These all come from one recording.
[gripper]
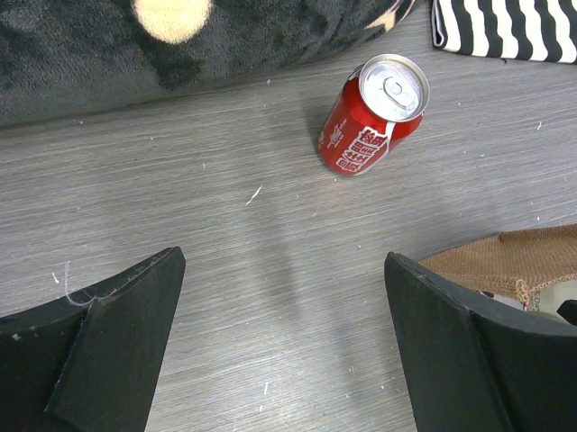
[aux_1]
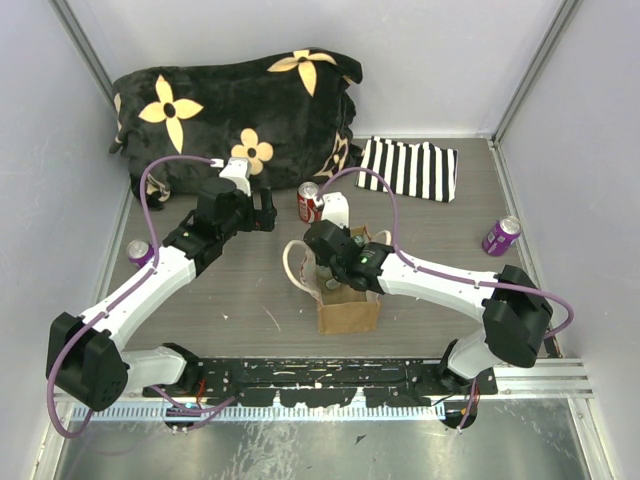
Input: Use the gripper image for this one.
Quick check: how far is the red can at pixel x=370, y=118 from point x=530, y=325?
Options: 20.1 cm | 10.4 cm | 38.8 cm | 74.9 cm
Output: 20.1 cm
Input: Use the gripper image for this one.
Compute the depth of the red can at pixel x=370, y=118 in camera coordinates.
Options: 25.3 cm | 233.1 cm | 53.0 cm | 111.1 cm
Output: 25.3 cm
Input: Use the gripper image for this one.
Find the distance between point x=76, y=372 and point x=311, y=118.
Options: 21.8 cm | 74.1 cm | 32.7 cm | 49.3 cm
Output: 32.7 cm
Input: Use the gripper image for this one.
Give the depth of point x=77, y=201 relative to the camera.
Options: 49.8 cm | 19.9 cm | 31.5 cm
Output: 31.5 cm
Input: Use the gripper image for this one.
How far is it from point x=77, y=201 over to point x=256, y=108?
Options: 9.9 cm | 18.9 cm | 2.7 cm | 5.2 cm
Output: 18.9 cm
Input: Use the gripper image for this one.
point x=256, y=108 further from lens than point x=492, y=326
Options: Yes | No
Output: Yes
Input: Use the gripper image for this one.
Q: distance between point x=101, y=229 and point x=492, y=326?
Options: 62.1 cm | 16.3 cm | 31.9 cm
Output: 31.9 cm
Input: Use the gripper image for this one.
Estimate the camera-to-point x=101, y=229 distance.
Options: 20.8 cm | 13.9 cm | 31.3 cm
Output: 31.3 cm
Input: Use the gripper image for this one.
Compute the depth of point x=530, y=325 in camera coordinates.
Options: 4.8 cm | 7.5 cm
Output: 7.5 cm
